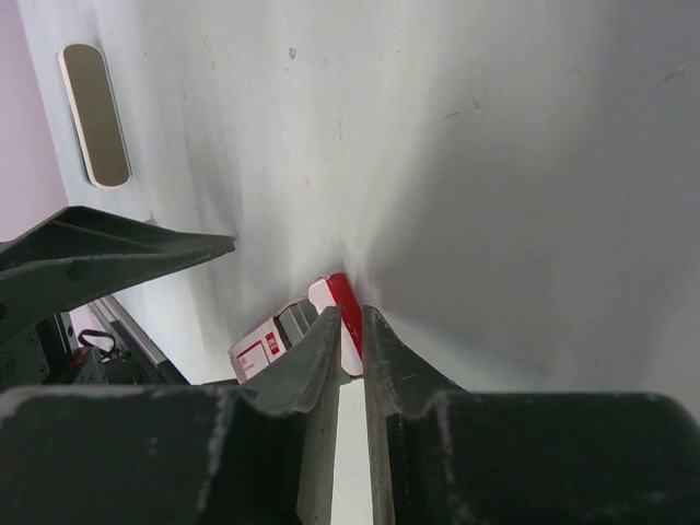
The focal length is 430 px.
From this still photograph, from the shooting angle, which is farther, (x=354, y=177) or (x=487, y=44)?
(x=354, y=177)

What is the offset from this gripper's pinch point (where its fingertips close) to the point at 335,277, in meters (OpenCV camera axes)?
(-0.006, -0.013, 0.009)

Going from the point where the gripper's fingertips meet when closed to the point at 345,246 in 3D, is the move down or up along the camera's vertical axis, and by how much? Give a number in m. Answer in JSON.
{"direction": "up", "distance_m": 0.024}

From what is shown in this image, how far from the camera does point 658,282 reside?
84 mm

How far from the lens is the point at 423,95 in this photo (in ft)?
0.38

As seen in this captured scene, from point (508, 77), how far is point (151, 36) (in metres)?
0.23

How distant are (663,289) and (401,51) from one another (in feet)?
0.28

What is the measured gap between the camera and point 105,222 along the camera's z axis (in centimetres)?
20.0

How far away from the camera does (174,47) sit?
0.23 m

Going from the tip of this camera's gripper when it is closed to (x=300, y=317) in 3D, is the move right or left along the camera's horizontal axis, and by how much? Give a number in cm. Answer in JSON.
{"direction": "left", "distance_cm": 2.2}

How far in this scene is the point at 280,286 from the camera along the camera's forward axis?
20.3cm

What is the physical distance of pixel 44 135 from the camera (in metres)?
0.60

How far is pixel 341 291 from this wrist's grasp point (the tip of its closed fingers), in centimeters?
1.1

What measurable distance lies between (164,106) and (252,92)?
0.351 ft

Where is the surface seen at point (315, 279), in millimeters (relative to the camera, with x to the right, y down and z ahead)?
(-16, 6, 179)

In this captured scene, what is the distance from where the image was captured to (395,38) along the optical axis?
117mm

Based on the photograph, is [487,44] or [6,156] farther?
[6,156]

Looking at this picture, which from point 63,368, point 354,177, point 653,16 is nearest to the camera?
point 653,16

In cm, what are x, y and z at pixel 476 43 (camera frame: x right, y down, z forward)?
(2.9, -5.2, 10.0)

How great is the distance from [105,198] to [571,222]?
465 millimetres

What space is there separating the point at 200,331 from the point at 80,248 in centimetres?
14.1

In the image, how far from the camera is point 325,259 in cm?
17.1

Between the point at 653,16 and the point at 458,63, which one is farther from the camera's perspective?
the point at 458,63

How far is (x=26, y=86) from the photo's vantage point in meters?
0.57

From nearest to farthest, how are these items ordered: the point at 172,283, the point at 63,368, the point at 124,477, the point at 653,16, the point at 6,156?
the point at 124,477 < the point at 653,16 < the point at 63,368 < the point at 172,283 < the point at 6,156

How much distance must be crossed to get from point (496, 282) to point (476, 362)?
27 millimetres

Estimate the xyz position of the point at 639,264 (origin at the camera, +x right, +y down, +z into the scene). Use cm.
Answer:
(5.8, 0.0, 8.6)
